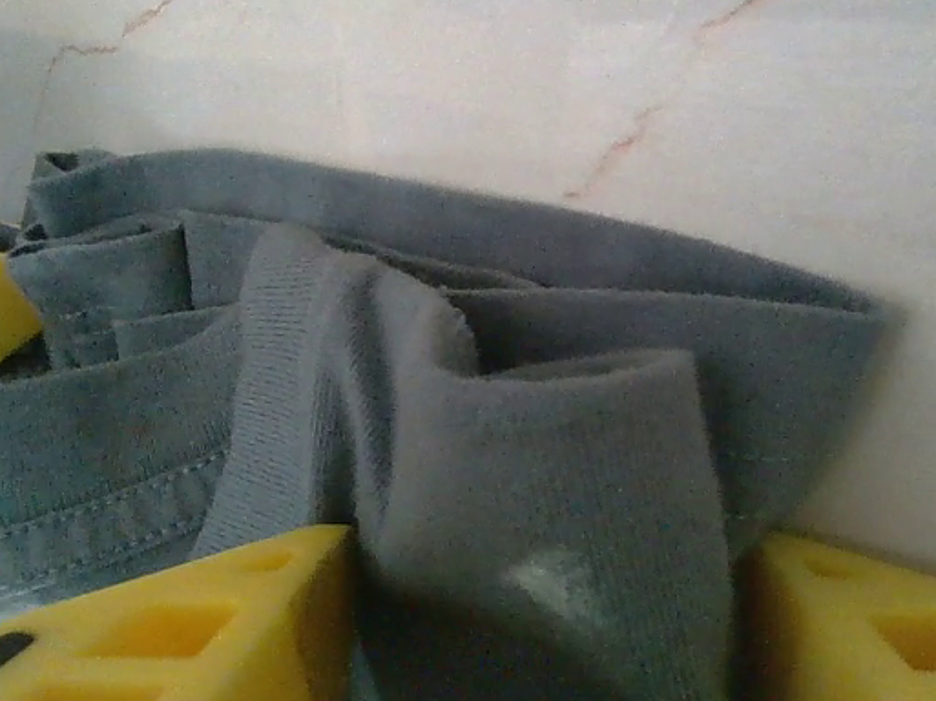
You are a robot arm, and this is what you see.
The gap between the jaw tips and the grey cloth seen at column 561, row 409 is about 3 cm.
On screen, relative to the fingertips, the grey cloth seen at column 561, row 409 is higher.
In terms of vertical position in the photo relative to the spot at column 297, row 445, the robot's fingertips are further down.
